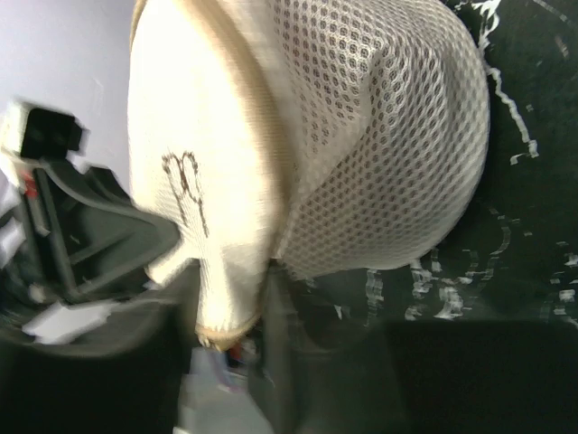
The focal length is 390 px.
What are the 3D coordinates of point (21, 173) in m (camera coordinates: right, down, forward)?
(-0.186, -0.031, 0.254)

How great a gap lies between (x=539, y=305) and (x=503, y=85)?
0.309 ft

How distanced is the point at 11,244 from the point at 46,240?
48 millimetres

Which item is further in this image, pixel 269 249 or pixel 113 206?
pixel 113 206

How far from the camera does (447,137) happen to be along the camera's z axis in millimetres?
165

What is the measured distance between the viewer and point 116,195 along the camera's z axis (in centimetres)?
26.8

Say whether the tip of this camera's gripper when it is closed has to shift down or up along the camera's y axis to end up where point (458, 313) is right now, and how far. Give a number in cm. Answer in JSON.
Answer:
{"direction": "down", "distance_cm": 2.9}

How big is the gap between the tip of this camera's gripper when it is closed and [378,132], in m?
0.076

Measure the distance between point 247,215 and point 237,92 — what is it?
37mm

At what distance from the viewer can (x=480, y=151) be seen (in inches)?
6.81

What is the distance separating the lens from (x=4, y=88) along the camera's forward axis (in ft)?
1.935

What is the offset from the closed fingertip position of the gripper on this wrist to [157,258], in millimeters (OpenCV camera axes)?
(-55, 5, 75)

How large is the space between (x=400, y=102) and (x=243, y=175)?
7.1 cm

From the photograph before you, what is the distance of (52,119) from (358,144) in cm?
25.0

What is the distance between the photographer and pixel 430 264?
0.219m

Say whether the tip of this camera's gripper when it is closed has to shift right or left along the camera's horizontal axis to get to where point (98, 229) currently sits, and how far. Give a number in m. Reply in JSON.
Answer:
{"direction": "left", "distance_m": 0.101}

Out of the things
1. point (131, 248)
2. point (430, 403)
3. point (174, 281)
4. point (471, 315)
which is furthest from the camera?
point (131, 248)

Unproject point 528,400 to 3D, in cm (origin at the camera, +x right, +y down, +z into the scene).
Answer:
(1.8, 1.4, 3.2)

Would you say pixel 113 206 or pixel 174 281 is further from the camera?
pixel 113 206

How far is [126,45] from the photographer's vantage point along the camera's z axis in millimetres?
665

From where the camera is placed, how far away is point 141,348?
62 mm

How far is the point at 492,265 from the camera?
18.7 cm

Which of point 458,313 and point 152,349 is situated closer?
point 152,349

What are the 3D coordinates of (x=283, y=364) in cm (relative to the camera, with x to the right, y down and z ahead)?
(-0.1, 2.5, 6.6)

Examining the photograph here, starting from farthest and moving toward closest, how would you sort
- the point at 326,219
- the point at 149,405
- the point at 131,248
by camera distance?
the point at 131,248 > the point at 326,219 > the point at 149,405

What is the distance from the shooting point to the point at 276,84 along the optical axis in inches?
4.42

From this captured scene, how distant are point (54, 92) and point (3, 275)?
18.52 inches
